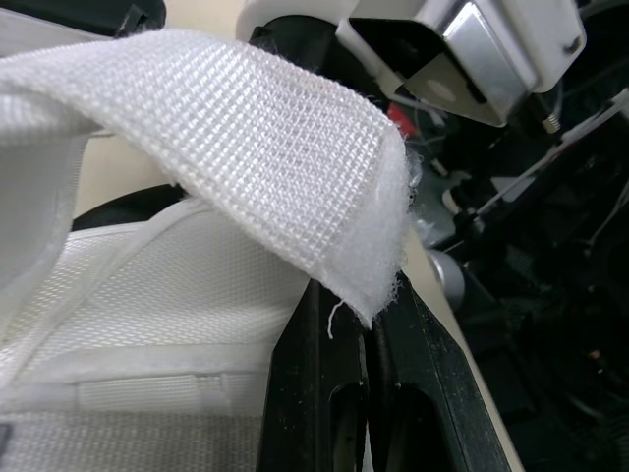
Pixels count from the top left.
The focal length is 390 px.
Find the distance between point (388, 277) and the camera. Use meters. 0.071m
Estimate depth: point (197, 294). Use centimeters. 10.1cm
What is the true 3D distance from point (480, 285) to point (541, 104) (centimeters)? 33.6cm
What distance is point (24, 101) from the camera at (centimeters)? 5.6cm
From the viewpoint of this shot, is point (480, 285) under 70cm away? yes
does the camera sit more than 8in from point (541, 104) no
